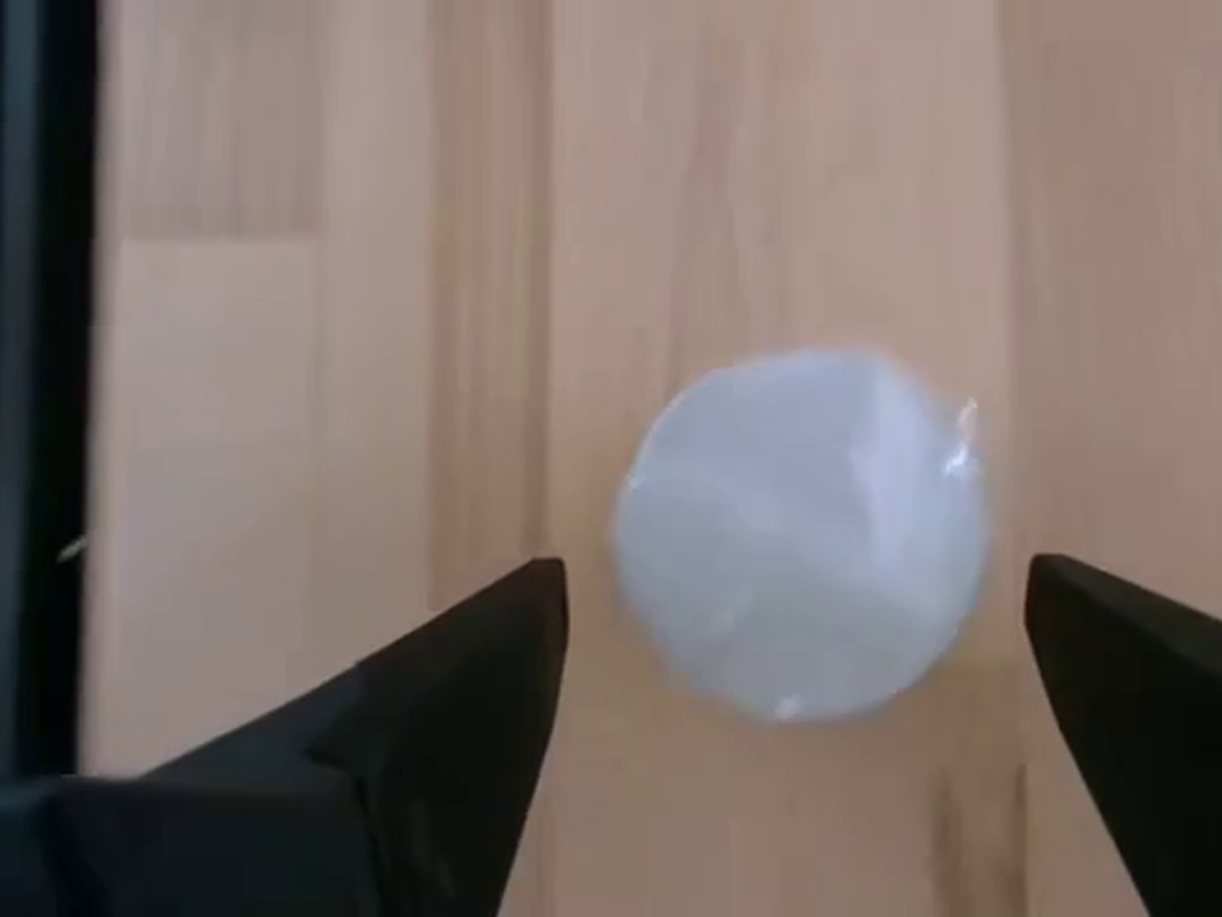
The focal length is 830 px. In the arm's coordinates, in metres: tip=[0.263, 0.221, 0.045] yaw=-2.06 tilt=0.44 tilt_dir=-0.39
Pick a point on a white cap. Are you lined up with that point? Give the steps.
White cap: at (805, 533)
Going straight down, the gripper lands at: (808, 593)
Offset right in the picture ≈ -0.001 m
Offset up in the picture ≈ 0.008 m
Picture right, in the arm's axes = (cos(yaw), sin(yaw)) = (cos(-2.06), sin(-2.06)) = (-0.470, -0.883)
Picture up, in the arm's axes = (-sin(yaw), cos(yaw)) = (0.883, -0.470)
Move = offset right × picture right + offset up × picture up = -0.001 × (-0.470, -0.883) + 0.008 × (0.883, -0.470) = (0.008, -0.003) m
Target = tip + move = (0.263, 0.221) + (0.008, -0.003) = (0.271, 0.218) m
Length of the move = √(0.008² + (-0.003)²) = 0.009 m
Lined up (within 0.02 m)? 0.009 < 0.02, so yes
